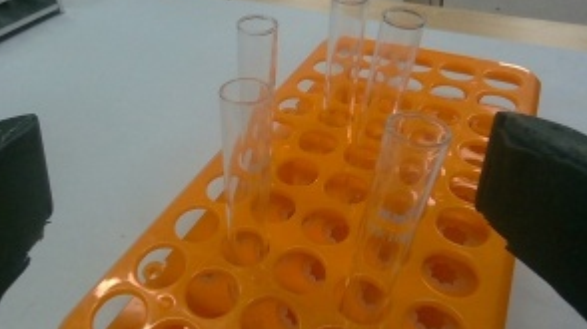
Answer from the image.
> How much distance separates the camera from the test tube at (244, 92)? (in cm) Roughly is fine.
Somewhere near 13 centimetres.
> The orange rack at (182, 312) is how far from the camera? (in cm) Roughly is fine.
About 14 centimetres from the camera.
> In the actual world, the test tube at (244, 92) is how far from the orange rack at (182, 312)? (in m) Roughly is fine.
Close to 0.08 metres.
